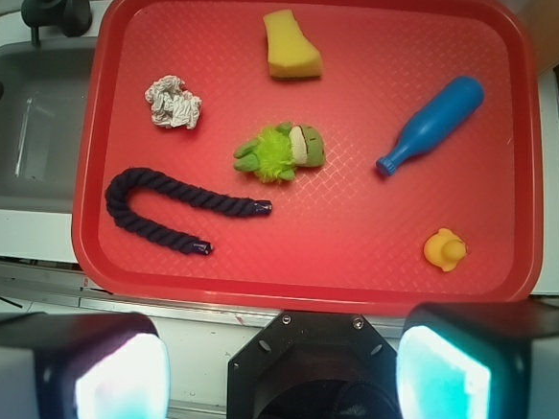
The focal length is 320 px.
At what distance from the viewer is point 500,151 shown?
287 mm

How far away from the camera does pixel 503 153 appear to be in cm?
28.7

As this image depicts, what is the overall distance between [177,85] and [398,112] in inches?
7.92

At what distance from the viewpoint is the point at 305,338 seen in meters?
0.26

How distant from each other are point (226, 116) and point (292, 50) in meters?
0.08

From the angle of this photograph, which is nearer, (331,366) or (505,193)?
(331,366)

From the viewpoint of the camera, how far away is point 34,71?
312 millimetres

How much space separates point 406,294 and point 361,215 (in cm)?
7.9

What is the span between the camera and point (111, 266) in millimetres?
278

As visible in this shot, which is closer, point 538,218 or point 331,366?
point 331,366

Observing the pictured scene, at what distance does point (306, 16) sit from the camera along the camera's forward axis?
0.30 meters

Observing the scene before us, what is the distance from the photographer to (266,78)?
297 millimetres

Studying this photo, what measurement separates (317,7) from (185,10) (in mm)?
131

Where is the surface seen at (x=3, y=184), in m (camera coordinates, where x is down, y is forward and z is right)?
(-0.026, 0.299, -0.284)

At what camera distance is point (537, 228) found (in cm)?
26.6

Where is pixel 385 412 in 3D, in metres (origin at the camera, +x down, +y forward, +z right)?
(0.126, 0.187, 0.066)

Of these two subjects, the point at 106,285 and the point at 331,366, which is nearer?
the point at 331,366

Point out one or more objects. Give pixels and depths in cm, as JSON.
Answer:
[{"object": "sponge", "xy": [291, 46], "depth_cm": 27.3}, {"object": "tray", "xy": [517, 108], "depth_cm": 28.8}]
